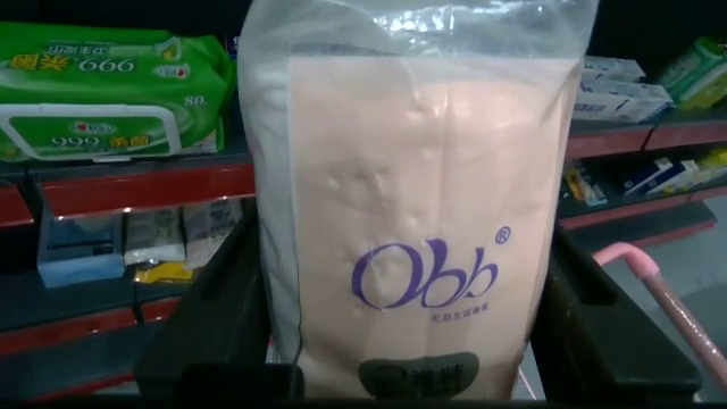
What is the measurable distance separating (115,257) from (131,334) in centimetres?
44.8

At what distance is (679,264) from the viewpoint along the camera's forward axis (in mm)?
1675

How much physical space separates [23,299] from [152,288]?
0.618 feet

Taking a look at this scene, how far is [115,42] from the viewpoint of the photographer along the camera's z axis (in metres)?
0.287

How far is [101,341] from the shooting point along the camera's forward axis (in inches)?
37.61

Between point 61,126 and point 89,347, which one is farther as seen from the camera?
point 89,347

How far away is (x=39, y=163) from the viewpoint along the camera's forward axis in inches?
12.62

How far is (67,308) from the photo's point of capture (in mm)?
631

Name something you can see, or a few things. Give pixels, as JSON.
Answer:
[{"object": "held pack", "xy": [415, 227]}]

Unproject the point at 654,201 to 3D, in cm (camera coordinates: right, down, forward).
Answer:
(92.8, -2.5, 115.1)

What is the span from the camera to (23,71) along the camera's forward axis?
253 millimetres

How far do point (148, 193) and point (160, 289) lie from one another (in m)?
0.399

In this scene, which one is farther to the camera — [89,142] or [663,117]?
[663,117]

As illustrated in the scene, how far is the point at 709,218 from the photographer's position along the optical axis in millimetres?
1673

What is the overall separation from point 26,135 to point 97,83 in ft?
0.223

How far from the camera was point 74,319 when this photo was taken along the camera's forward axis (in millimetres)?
631

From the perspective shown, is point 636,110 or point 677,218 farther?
point 677,218

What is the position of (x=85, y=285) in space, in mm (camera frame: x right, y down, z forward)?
(-469, 132, 649)
